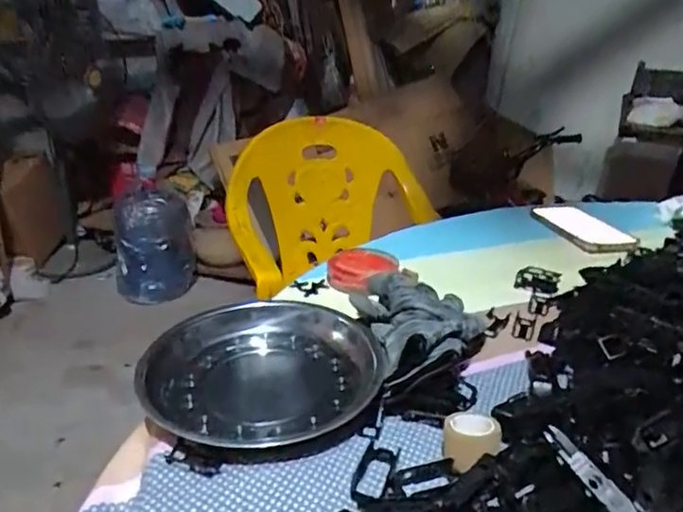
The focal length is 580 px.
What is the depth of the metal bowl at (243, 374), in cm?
45.1
